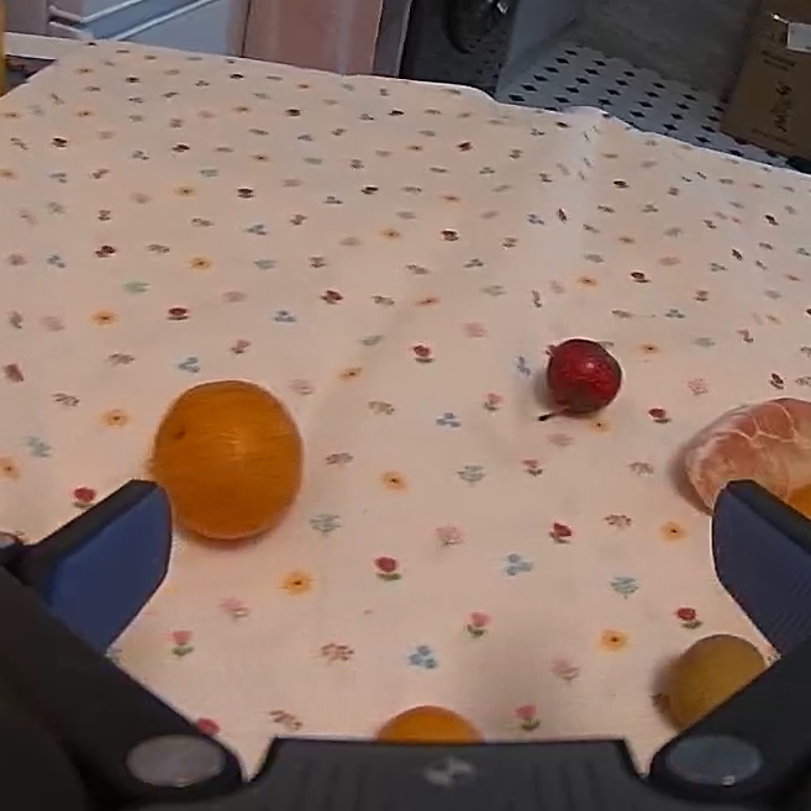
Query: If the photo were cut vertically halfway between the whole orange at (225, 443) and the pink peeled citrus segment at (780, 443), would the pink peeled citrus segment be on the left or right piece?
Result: Right
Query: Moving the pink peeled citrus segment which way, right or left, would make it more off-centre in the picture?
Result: Right
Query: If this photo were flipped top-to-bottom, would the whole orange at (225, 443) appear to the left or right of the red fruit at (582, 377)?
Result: Left
